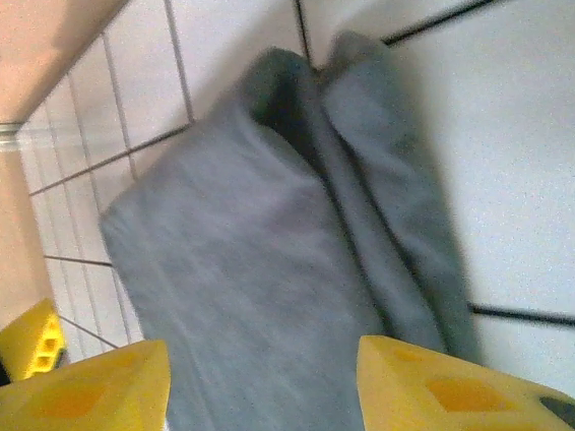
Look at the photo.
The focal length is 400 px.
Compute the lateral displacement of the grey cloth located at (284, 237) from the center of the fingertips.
1.0 centimeters to the right
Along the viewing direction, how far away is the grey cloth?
15.7 centimeters
